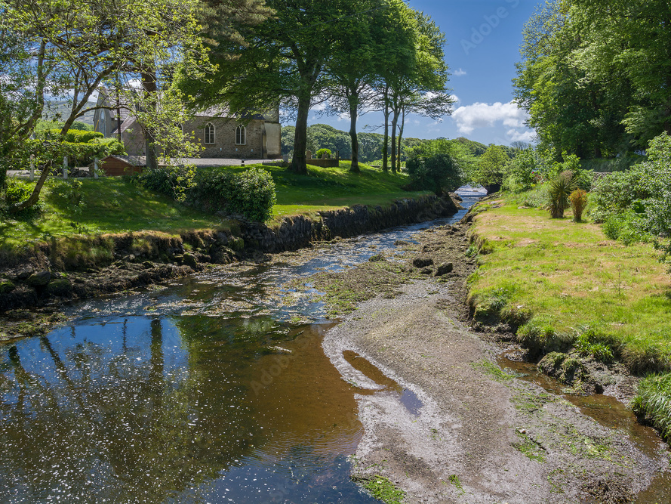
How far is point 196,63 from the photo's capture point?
18.9 m

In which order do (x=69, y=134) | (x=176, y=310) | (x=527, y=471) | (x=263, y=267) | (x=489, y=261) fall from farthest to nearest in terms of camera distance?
(x=69, y=134) > (x=263, y=267) > (x=489, y=261) > (x=176, y=310) > (x=527, y=471)

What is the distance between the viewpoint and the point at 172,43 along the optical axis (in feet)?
55.7

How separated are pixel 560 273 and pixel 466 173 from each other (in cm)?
3989

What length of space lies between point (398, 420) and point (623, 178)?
51.9 ft

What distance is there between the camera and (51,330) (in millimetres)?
10672

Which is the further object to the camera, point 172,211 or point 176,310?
point 172,211

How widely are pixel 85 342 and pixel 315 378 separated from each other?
5.34m

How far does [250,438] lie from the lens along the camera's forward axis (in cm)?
656

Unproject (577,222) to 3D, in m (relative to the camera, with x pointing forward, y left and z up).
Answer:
(20.57, -10.68, 1.30)

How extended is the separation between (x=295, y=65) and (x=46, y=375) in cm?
3116

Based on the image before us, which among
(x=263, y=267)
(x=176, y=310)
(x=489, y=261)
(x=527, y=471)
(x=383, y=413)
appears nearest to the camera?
(x=527, y=471)

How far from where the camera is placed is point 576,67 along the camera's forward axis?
36.4 meters

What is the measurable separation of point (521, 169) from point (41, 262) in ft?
107

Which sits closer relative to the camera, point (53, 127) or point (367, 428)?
point (367, 428)

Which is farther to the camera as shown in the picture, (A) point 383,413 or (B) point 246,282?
(B) point 246,282

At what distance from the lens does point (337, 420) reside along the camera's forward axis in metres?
7.08

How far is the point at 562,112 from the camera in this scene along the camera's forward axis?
38.4m

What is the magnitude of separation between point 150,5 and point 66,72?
3603mm

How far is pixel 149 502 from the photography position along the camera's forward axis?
522 cm

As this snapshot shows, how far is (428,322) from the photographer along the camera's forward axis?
439 inches

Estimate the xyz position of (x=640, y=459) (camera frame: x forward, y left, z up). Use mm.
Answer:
(6067, -3972, -2705)

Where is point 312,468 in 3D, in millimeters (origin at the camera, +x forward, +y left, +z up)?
(5954, 293, -2782)
